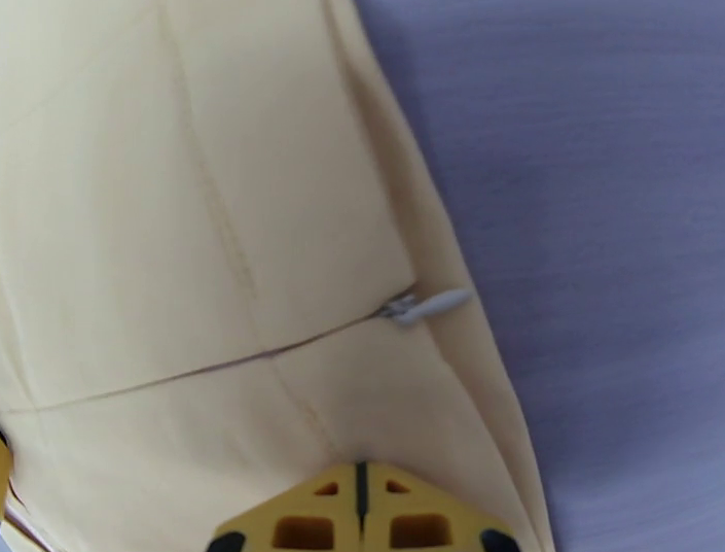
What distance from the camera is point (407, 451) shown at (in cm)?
9.1

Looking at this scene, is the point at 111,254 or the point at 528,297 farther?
the point at 111,254

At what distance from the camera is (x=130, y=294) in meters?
0.105

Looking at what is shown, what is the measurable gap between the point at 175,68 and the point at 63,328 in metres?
0.089

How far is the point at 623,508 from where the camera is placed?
0.083 metres

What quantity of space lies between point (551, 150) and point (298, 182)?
5.2cm

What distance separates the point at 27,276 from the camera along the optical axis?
11.7cm

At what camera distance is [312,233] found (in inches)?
3.53

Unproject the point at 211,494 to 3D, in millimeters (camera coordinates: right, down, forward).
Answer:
(-44, 63, 108)

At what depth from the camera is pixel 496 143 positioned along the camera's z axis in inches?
3.11

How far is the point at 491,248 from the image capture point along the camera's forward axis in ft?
0.271

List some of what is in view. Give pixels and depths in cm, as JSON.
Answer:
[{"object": "small grey tag", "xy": [427, 307], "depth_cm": 8.6}]

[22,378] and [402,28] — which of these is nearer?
[402,28]

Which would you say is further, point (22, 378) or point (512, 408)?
point (22, 378)

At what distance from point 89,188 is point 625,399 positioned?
0.490 ft

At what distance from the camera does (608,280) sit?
0.078 m

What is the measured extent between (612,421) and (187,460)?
11.2 cm

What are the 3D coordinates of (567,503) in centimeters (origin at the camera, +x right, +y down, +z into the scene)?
(5.1, 5.7, 8.7)
